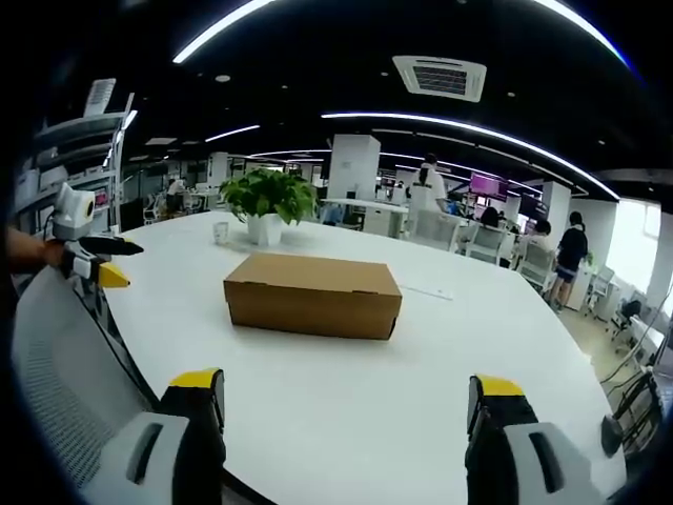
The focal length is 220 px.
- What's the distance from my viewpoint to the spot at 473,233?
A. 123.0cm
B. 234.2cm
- B
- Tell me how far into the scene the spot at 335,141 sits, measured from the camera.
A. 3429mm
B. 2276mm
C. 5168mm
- C
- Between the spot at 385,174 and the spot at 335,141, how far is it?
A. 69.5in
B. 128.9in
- A
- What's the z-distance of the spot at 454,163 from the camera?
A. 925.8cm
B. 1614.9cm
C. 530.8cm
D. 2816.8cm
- C
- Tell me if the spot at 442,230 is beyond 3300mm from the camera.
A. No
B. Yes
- A
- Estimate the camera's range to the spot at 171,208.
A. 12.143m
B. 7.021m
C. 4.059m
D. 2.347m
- C
